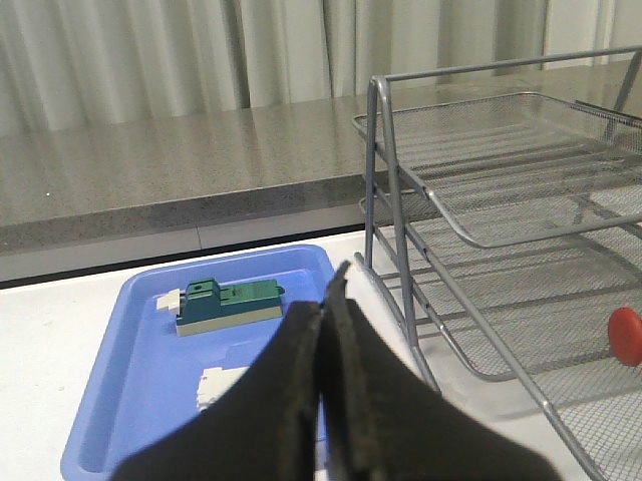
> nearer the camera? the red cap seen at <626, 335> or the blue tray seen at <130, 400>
The nearer one is the red cap.
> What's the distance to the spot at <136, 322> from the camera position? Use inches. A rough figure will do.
Roughly 23in from the viewpoint.
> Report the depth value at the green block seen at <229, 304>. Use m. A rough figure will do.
Maybe 0.55m.
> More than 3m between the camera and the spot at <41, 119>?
No
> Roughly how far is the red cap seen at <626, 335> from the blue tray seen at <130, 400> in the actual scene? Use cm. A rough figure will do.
It comes to 42cm.
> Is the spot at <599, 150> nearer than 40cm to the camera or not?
No
